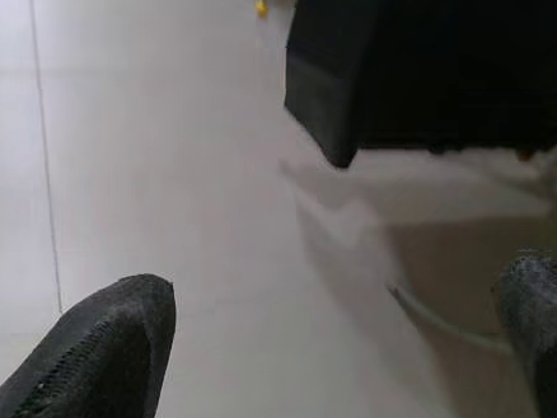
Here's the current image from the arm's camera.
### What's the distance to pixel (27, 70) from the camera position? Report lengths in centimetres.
108.9 cm.

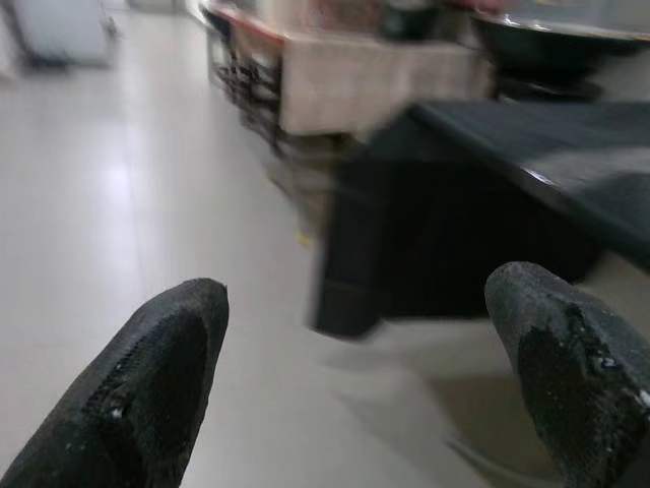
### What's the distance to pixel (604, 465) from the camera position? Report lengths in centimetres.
6.2 cm.

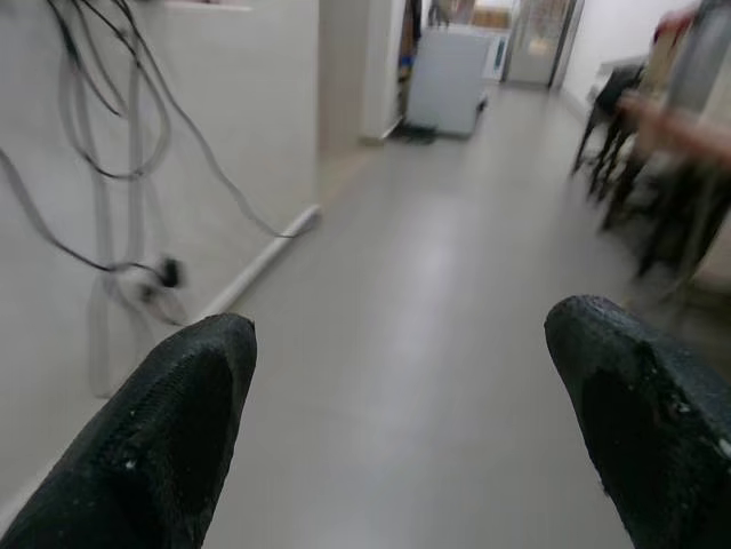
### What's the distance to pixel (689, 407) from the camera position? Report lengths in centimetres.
6.3 cm.

